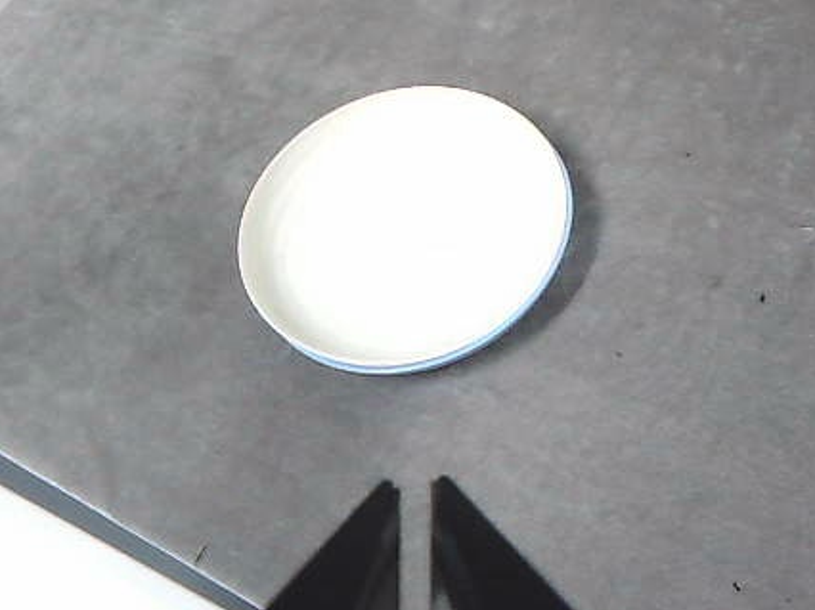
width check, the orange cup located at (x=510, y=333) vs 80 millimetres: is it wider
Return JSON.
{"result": null}
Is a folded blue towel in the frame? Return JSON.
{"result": false}
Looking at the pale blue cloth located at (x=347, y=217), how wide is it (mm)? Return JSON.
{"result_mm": null}
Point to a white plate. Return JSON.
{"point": [400, 224]}
